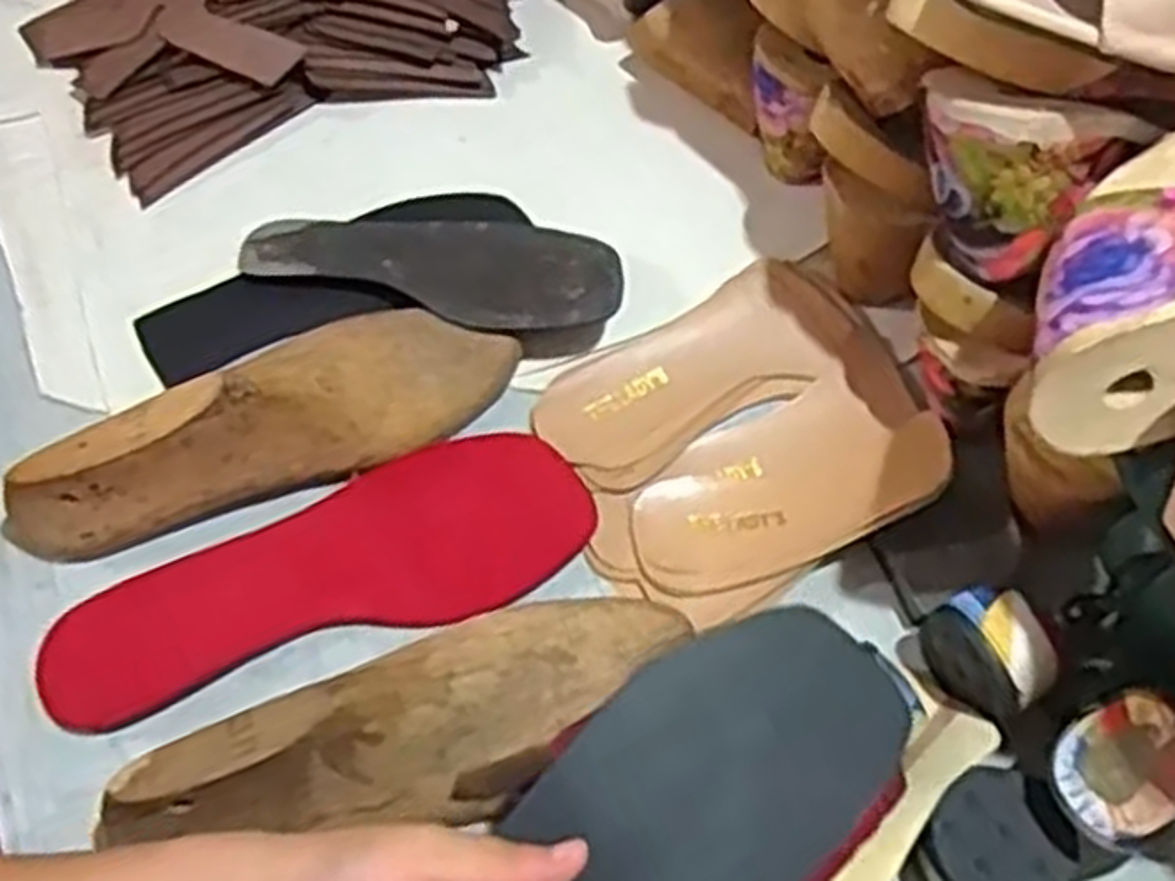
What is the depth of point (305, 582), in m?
0.55
